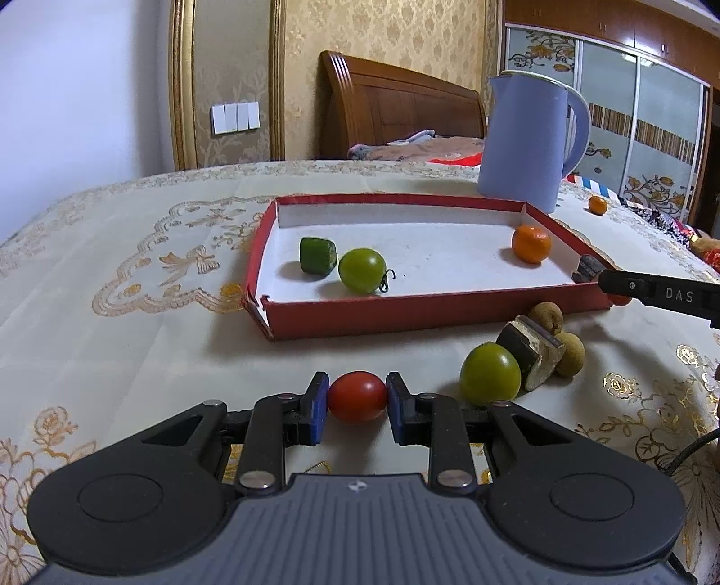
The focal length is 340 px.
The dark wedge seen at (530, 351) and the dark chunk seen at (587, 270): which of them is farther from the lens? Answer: The dark chunk is the more distant one.
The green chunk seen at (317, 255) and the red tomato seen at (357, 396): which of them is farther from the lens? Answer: The green chunk is the more distant one.
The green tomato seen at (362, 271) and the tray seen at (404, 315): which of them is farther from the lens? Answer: The green tomato is the more distant one.
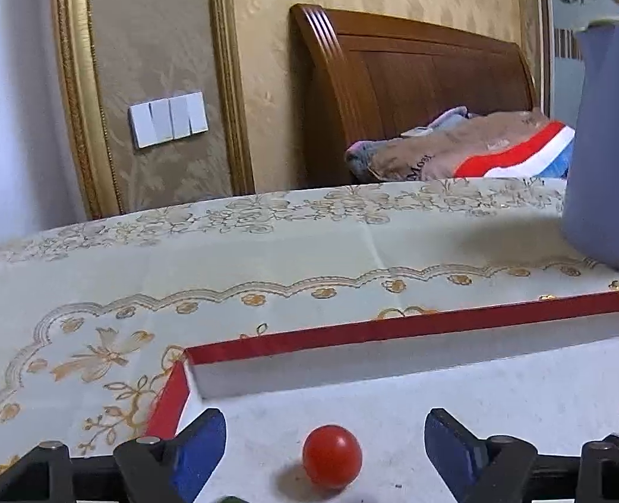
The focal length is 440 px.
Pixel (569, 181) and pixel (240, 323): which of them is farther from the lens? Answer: Pixel (569, 181) is the more distant one.
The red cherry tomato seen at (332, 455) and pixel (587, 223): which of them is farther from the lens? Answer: Pixel (587, 223) is the more distant one.
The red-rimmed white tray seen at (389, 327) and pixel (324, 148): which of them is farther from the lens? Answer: Pixel (324, 148) is the more distant one.
